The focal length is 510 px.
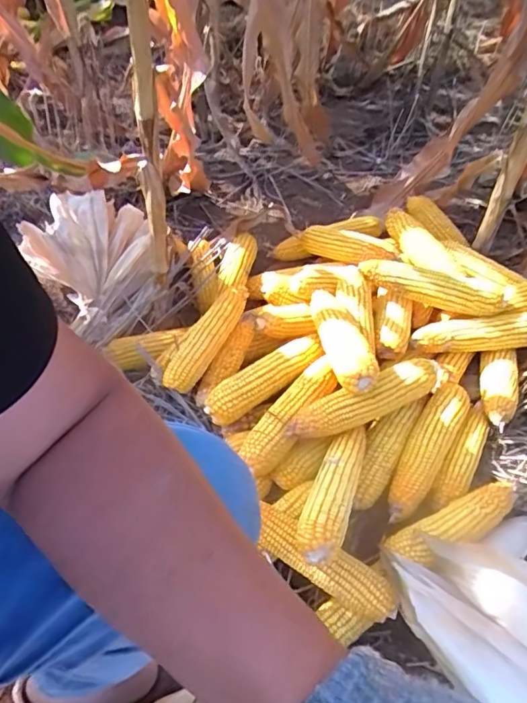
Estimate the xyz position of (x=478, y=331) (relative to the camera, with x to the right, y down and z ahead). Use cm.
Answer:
(34.8, -3.3, 82.8)

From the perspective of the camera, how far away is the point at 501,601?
0.560 meters

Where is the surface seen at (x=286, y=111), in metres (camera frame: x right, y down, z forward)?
(0.052, -0.558, 1.186)

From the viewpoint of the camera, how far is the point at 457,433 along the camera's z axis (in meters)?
0.762

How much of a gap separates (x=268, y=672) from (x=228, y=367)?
24.42 inches

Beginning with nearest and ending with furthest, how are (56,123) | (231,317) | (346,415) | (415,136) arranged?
(346,415) < (231,317) < (56,123) < (415,136)

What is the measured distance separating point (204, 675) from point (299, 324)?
66.1cm

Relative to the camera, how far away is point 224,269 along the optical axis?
1015mm

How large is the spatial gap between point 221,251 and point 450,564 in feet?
2.240

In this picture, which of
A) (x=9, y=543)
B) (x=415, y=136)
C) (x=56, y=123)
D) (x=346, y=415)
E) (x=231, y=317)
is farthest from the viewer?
(x=415, y=136)

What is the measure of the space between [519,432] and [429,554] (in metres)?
0.256

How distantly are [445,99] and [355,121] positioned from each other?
0.892 feet

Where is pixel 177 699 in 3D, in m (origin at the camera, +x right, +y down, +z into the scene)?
(-0.090, 0.368, 0.539)

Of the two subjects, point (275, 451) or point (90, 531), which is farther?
point (275, 451)

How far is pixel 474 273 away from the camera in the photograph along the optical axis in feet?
2.935

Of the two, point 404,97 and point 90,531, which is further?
point 404,97

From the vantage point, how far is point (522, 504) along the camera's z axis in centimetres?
73.6

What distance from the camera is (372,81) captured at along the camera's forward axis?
5.278ft

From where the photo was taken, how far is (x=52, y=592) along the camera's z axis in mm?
339

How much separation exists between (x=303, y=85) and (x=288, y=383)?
0.810 m

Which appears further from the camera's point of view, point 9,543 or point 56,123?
point 56,123

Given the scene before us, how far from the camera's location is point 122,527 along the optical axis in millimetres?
266

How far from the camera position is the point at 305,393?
74.9 centimetres
